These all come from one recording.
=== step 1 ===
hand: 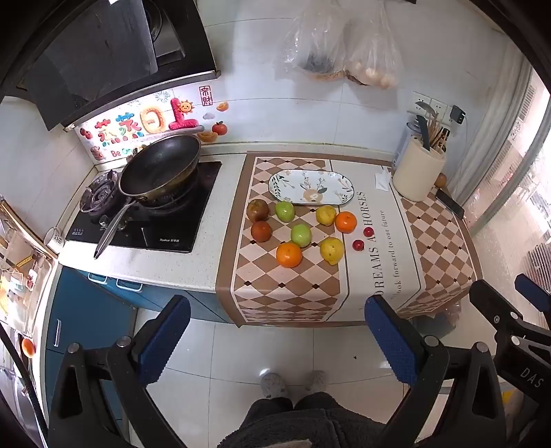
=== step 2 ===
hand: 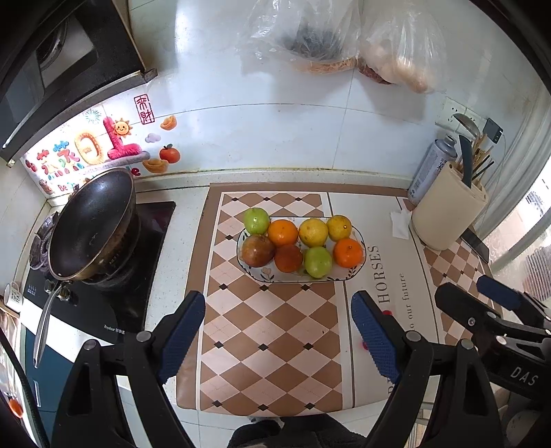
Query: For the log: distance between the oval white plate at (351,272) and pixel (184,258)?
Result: Roughly 37.1 centimetres.
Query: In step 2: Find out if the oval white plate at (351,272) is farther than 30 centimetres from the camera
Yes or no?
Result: yes
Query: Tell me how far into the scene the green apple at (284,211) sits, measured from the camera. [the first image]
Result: It's about 58.3 centimetres away.
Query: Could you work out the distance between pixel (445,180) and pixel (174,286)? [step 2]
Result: I get 66.0 centimetres.
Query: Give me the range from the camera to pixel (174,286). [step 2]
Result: It's 41.3 centimetres away.
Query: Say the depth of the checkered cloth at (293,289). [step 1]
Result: 50.3 centimetres, roughly.
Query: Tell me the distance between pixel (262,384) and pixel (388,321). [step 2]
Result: 33.4 centimetres or so.
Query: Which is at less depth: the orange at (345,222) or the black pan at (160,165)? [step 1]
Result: The orange is nearer.
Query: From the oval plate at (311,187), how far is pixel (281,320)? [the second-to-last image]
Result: My estimate is 46.1 centimetres.
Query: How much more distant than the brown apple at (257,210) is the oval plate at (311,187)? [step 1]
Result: The oval plate at (311,187) sits 11.1 centimetres further back.
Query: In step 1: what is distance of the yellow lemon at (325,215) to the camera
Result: Depth: 57.3 centimetres.
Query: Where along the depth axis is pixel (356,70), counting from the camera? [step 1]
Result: Pixel (356,70) sits about 45.7 centimetres away.
